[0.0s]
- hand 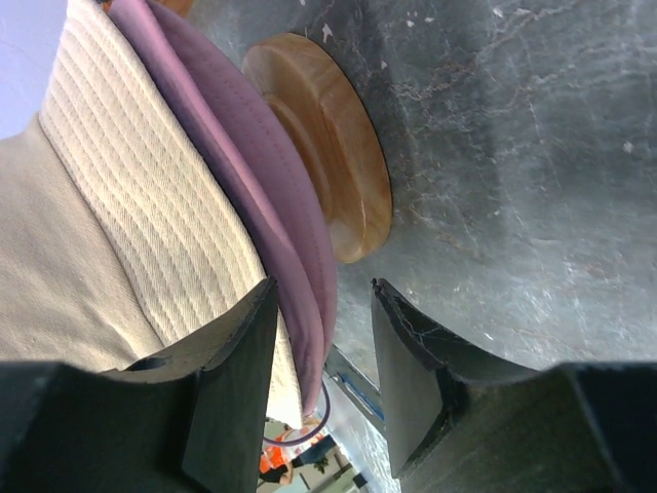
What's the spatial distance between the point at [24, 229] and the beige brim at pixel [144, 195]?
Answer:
5.2 centimeters
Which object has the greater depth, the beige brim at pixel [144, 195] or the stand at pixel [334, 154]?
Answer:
the stand
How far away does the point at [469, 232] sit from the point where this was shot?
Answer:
18.4 centimeters
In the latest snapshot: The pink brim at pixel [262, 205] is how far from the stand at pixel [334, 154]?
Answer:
7.6 centimeters
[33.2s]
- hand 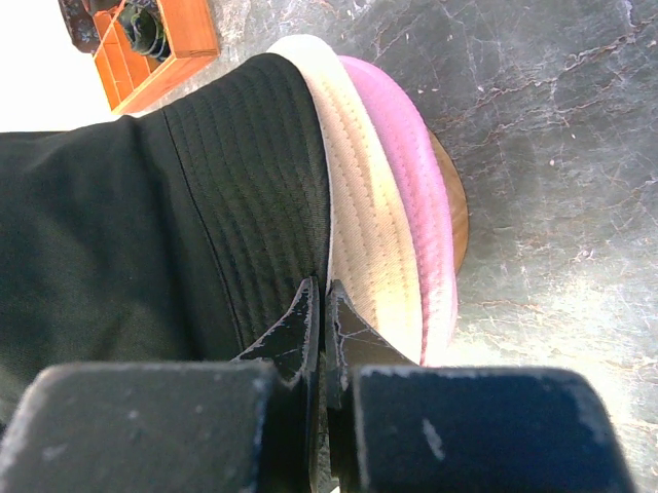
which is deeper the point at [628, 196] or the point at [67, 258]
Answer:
the point at [628, 196]
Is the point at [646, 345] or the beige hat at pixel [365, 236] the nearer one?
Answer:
the beige hat at pixel [365, 236]
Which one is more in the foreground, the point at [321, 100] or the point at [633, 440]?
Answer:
the point at [321, 100]
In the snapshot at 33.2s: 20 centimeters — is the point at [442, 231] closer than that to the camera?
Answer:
yes
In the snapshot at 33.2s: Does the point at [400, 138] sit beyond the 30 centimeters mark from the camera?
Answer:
no
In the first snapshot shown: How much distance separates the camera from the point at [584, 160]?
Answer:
12.1 centimeters
